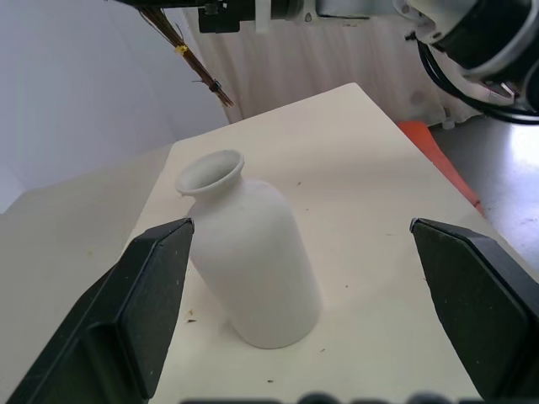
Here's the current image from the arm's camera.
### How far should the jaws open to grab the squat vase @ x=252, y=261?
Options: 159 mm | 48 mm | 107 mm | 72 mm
72 mm

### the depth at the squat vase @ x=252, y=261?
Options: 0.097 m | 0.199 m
0.199 m

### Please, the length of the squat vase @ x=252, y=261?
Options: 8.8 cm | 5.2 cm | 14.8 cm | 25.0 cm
14.8 cm

